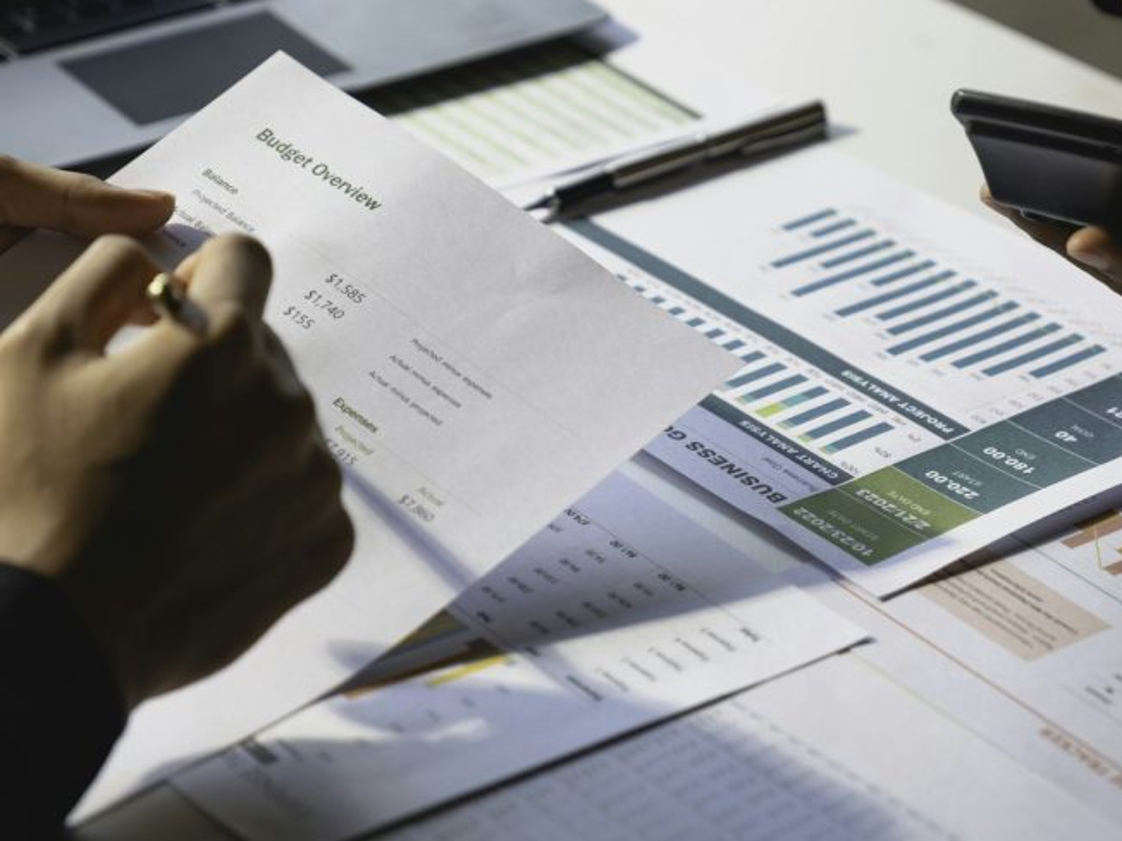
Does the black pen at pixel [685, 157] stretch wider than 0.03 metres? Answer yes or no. No.
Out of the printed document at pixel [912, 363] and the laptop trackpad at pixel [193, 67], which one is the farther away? Looks like the laptop trackpad.
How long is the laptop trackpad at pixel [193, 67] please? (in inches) Somewhere around 3.9 inches.
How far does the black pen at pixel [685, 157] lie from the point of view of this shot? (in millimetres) It's roughly 1091 millimetres from the lens.
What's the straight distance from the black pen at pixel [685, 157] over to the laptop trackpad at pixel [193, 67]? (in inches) I get 7.5 inches.
